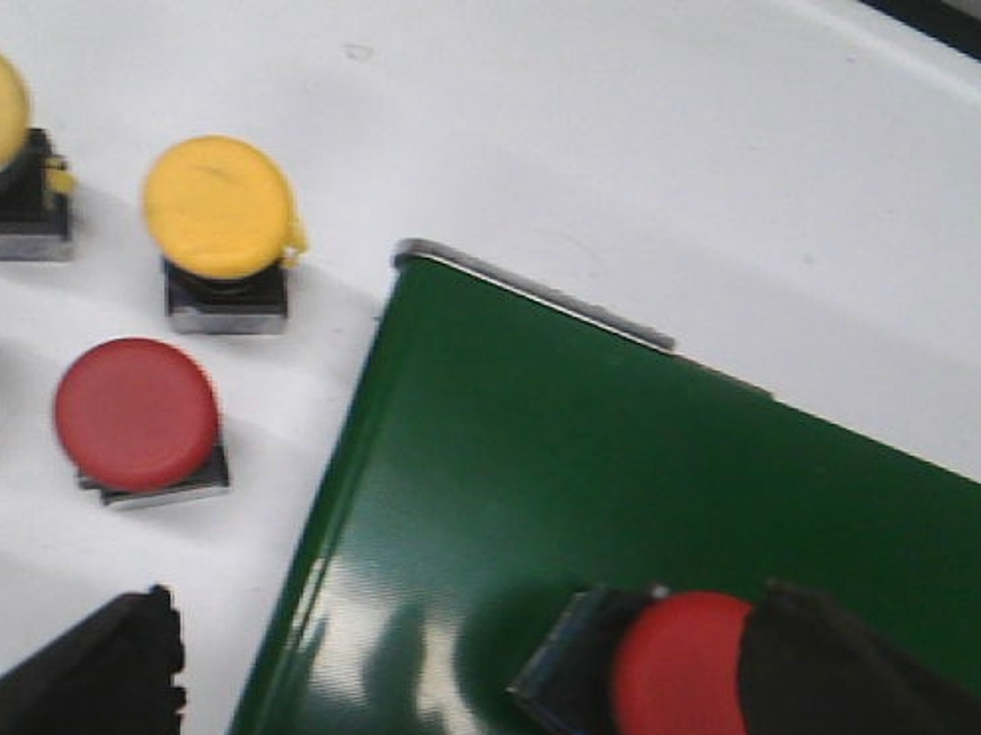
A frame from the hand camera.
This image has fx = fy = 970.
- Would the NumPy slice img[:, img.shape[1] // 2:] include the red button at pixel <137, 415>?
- no
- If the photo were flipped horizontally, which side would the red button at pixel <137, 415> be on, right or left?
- right
